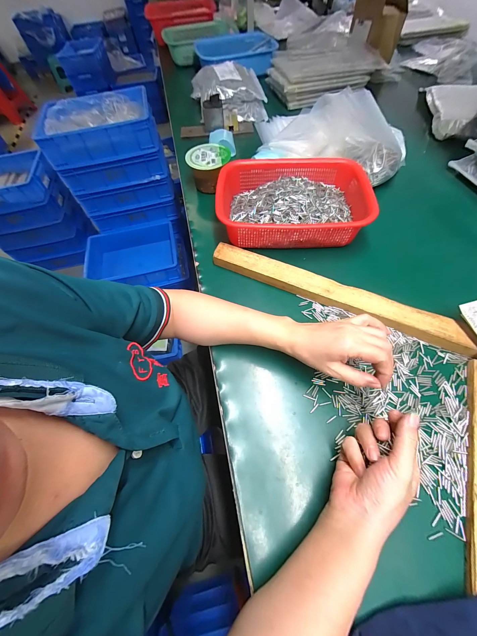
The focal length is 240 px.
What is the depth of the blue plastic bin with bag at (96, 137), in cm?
93.5
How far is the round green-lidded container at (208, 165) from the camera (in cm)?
56.2
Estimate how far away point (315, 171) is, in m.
0.451
